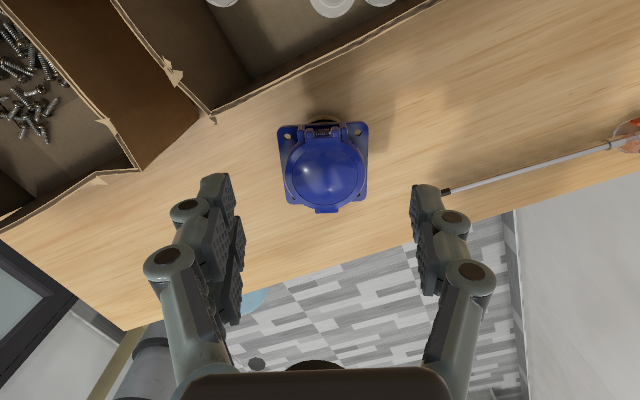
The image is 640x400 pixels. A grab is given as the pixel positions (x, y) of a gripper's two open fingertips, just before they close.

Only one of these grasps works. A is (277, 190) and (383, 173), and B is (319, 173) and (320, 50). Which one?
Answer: A

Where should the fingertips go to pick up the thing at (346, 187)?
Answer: [[267, 159], [381, 155]]

